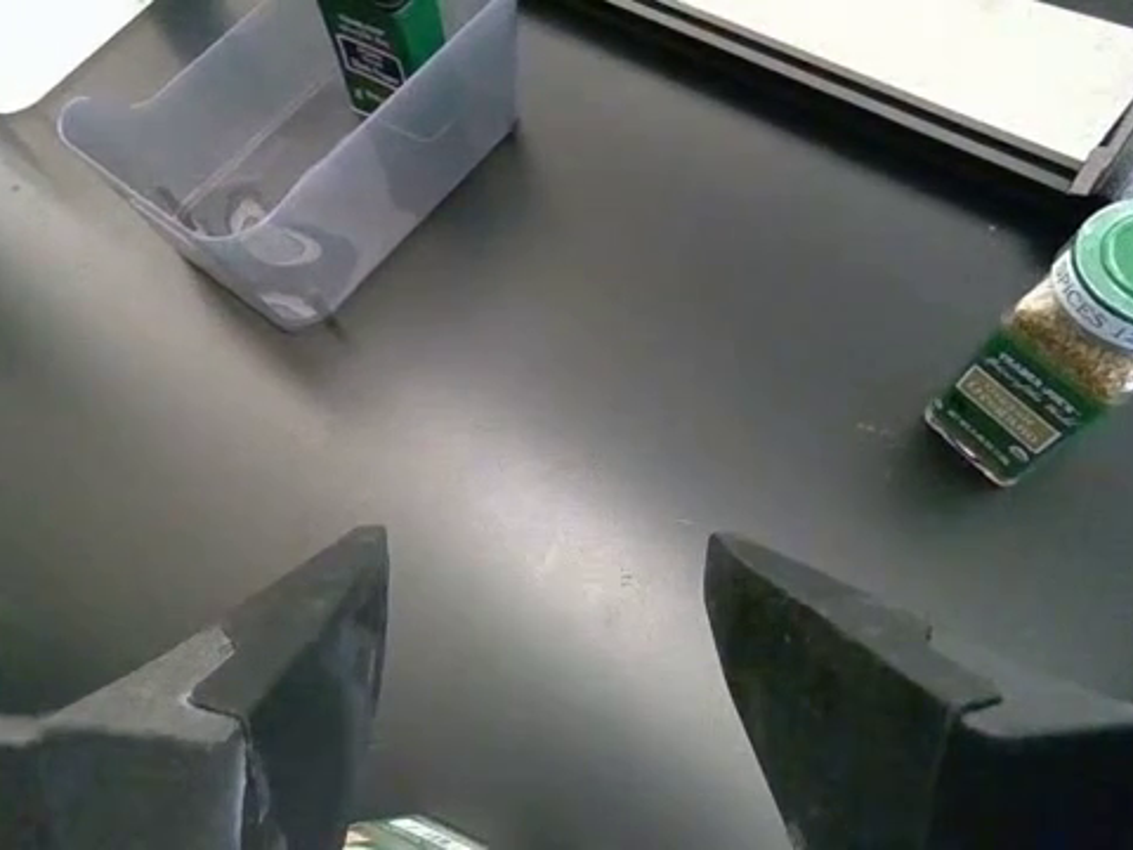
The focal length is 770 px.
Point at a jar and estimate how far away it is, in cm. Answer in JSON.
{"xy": [1122, 305], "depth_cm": 20.6}
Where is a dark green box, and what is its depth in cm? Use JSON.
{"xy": [393, 38], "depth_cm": 35.8}
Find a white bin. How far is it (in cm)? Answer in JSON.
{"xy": [277, 133], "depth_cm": 43.8}
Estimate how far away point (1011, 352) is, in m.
0.25
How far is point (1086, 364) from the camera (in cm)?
22.6
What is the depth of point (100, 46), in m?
0.51
